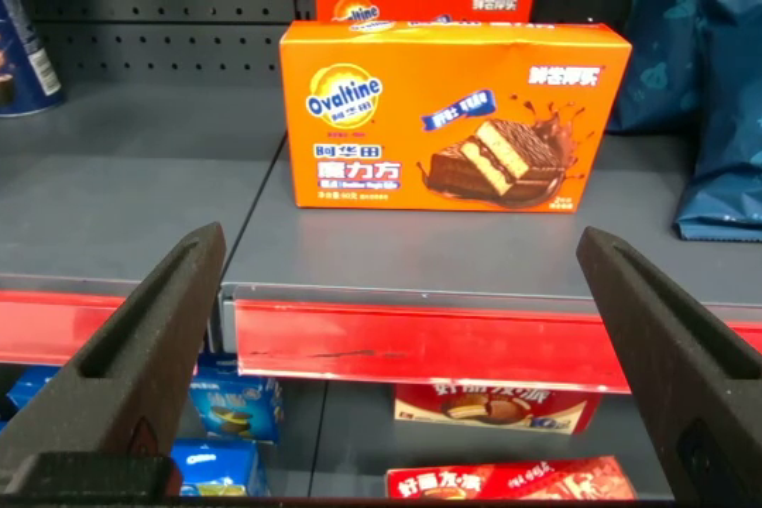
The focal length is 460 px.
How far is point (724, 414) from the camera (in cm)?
7.2
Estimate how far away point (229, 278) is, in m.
0.24
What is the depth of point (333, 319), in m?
0.24
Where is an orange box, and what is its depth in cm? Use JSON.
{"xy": [448, 113], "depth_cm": 26.0}
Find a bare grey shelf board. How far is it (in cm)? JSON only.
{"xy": [371, 443], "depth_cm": 62.8}
